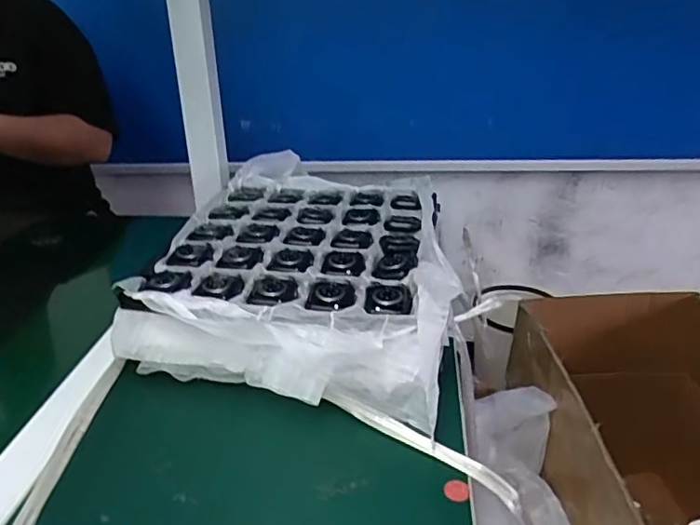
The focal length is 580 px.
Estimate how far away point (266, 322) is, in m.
0.530
